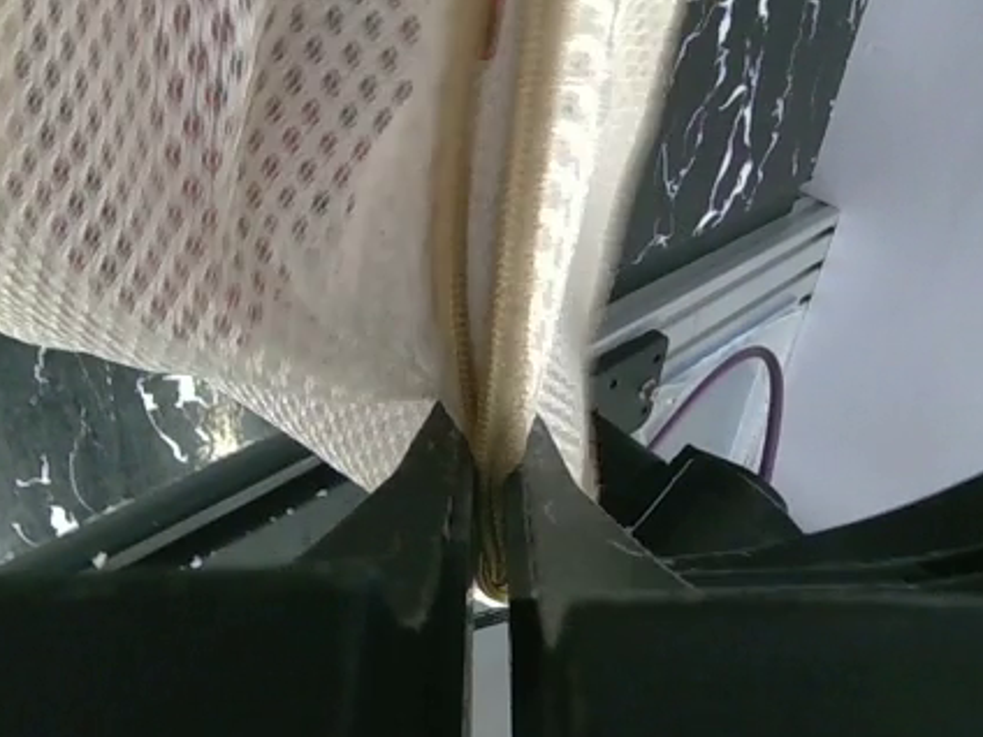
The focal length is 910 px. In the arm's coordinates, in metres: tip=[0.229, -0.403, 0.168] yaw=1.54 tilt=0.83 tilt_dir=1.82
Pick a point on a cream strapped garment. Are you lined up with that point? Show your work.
Cream strapped garment: pixel (147, 73)
Where the gripper would land if lowered vertically: (76, 119)
Offset right in the image ≈ -0.011 m, after correcting for the viewing angle (in raw pixels, the point is right of the landing spot)
Offset up in the image ≈ 0.041 m
Image right, in the arm's axes = (cos(yaw), sin(yaw)) = (cos(1.54), sin(1.54)) = (0.031, 1.000)
Image up, in the arm's axes = (-sin(yaw), cos(yaw)) = (-1.000, 0.031)
Move = offset right * image right + offset up * image up = -0.011 * (0.031, 1.000) + 0.041 * (-1.000, 0.031) = (-0.041, -0.010) m
Target = tip + move = (0.229, -0.403) + (-0.041, -0.010) = (0.188, -0.413) m
Length of the move = sqrt((-0.041)^2 + (-0.010)^2) = 0.042 m
Lined up (within 0.02 m)? 0.042 >= 0.02, so no
